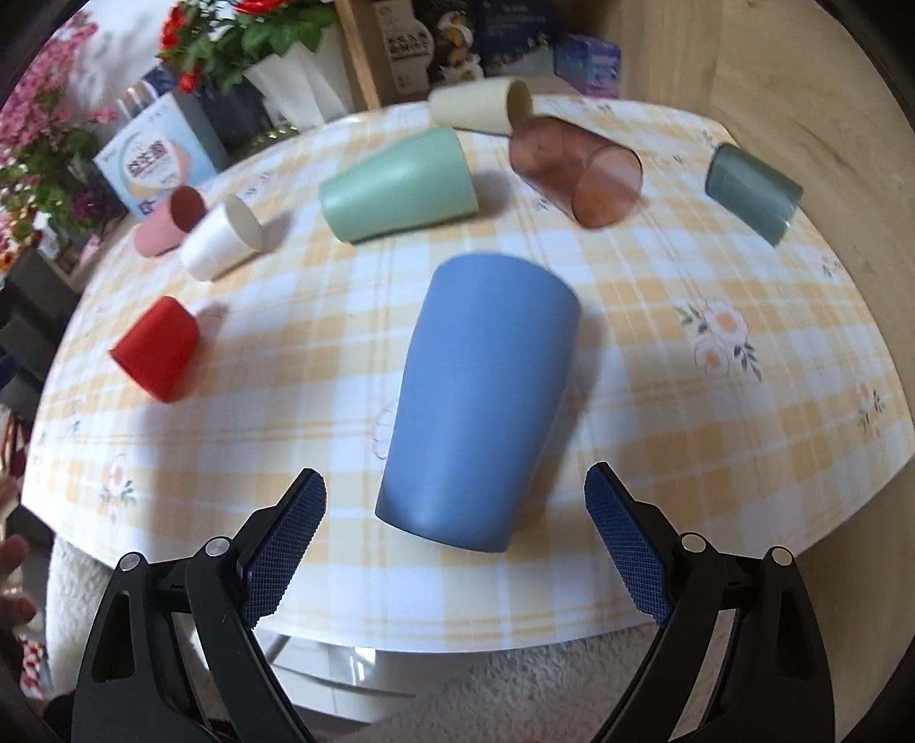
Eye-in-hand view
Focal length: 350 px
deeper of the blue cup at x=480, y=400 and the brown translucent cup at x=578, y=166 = the brown translucent cup
